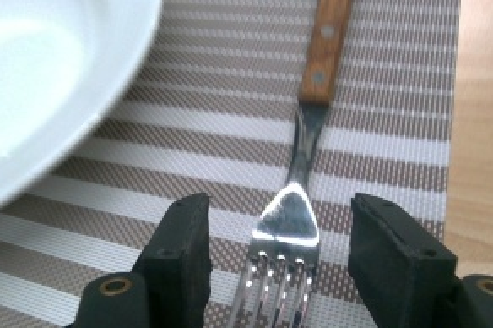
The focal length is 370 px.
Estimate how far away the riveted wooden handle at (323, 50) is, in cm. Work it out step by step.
Actual size ≈ 1.3 cm
Endpoints: (310, 47), (340, 54)
Size in the image = √((340 - 310)² + (54 - 47)²) = 31 px
Depth = focal length × actual size / size in the image = 370 × 1.3 / 31 = 15.5 cm
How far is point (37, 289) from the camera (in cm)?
13.8
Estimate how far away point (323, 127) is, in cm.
15.1
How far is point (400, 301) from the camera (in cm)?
7.2
